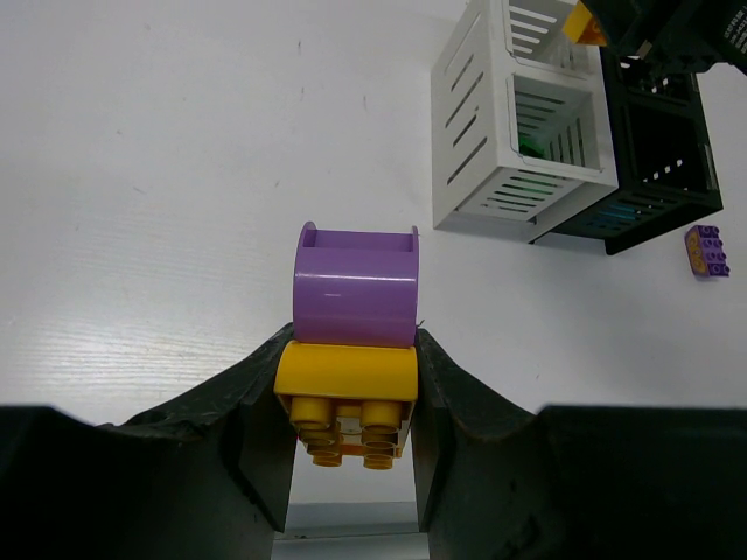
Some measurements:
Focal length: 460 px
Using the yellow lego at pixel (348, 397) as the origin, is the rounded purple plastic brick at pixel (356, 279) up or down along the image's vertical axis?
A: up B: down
A
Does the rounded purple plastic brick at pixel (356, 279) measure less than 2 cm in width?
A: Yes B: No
B
